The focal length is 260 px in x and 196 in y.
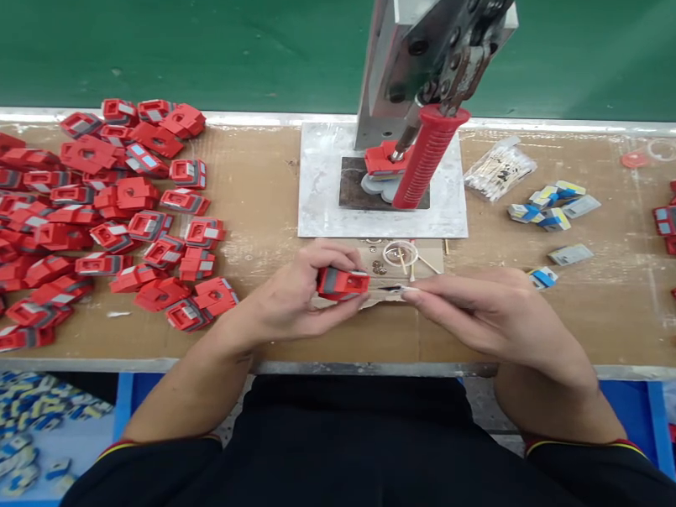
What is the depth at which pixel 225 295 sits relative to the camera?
29.4cm

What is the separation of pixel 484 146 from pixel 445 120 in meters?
0.269

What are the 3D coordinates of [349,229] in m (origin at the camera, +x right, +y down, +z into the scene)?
(0.013, -0.037, 0.304)

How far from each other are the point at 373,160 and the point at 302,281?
155 mm

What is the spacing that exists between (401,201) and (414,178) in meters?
0.028

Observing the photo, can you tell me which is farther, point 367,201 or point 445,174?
point 445,174

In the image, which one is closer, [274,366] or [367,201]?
[367,201]

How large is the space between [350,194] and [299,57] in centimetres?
29.9

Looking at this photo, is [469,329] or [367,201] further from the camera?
[367,201]

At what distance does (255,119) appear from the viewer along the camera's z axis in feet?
1.092

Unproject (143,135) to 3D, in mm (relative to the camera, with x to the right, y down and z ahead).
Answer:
(-224, -179, 285)

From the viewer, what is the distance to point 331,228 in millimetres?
304

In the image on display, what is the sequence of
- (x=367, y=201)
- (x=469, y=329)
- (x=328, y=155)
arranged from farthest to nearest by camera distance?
(x=328, y=155), (x=367, y=201), (x=469, y=329)

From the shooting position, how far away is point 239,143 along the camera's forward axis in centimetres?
32.6

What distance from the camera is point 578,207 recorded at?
30.9 centimetres

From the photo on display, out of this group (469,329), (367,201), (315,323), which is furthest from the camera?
(367,201)

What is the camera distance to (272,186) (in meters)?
0.323

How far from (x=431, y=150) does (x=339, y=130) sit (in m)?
0.223

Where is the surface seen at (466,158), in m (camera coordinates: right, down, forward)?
(0.167, -0.163, 0.329)

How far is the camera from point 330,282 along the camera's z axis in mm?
195

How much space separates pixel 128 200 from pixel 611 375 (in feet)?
2.040

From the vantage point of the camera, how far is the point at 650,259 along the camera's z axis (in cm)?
33.5

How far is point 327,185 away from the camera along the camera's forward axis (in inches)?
12.18
